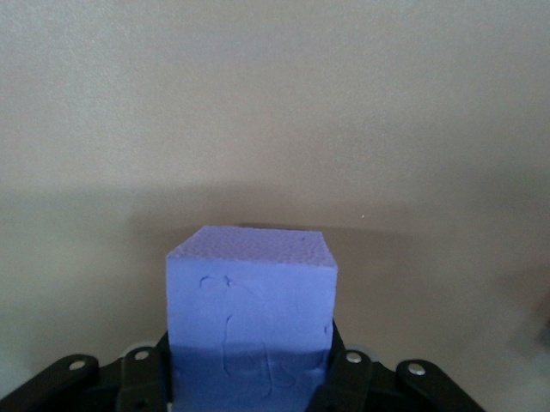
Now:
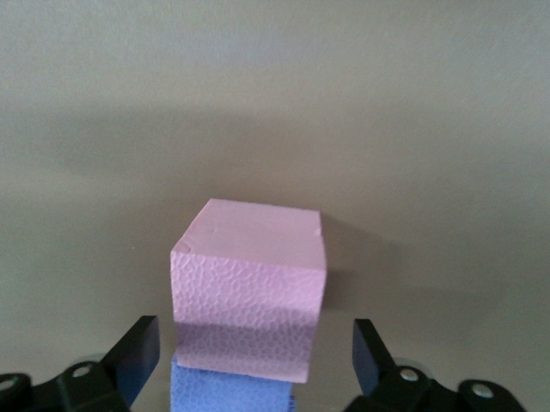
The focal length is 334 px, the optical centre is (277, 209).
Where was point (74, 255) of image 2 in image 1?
[23, 59]
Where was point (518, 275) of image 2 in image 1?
out of view
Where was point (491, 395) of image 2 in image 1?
on the gripper
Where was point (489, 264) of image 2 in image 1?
out of view
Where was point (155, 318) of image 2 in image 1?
on the gripper
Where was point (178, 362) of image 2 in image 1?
moved
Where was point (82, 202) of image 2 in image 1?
out of view
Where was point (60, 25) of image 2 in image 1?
out of view
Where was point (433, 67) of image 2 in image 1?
out of view
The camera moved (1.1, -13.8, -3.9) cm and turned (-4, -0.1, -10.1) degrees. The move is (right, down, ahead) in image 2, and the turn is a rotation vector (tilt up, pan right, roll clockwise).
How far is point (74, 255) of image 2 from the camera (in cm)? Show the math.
In image 1: (23, 59)
Lens distortion: small
Corrected for the turn = (23, 59) rotated by (4, 0.1, 10.1) degrees = (47, -14)
Disparity in y = -14 - 255 = -269 px
Pixels from centre = -14 - 209 = -223 px
Depth = (focal length * move down - pixels from centre * move ahead) / disparity = (334 * (-13.8) - (-223) * (-3.9)) / (-269) = (-4609.2 - 869.7) / (-269) = -5478.9 / (-269) = 20.4 cm
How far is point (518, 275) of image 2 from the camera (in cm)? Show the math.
In image 1: out of view, so can't triangulate
Depth by eye: about 18.2 cm
